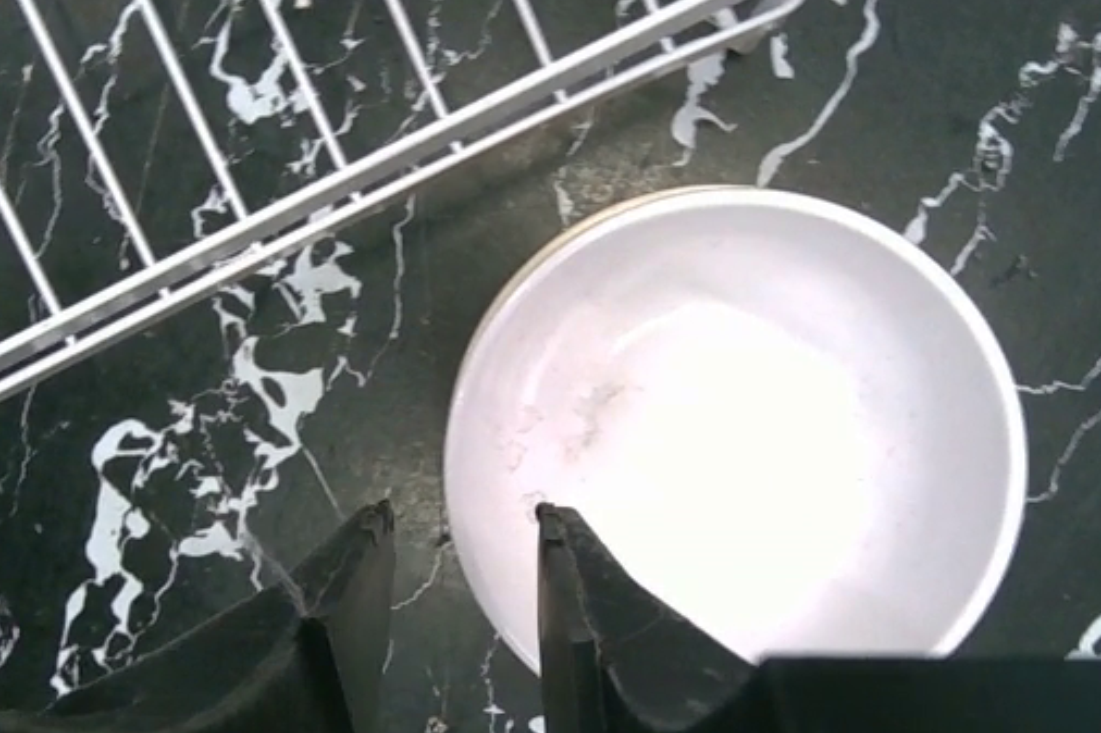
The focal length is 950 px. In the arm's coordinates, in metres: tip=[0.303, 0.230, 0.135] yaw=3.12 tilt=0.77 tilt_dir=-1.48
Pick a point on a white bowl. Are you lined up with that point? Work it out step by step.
White bowl: pixel (734, 383)
Where the gripper would land if it went straight down: (490, 474)
Error right in the picture ~ 0.049 m
Error up in the picture ~ 0.019 m
Picture right, in the arm's axes = (cos(yaw), sin(yaw)) = (cos(3.12), sin(3.12)) = (-1.000, 0.022)
Picture up, in the arm's axes = (-sin(yaw), cos(yaw)) = (-0.022, -1.000)
Move = error right * picture right + error up * picture up = 0.049 * (-1.000, 0.022) + 0.019 * (-0.022, -1.000) = (-0.049, -0.018) m
Target = tip + move = (0.303, 0.230) + (-0.049, -0.018) = (0.254, 0.212) m
Length of the move = sqrt((-0.049)**2 + (-0.018)**2) = 0.052 m
Lined up (within 0.02 m)? 0.052 >= 0.02, so no
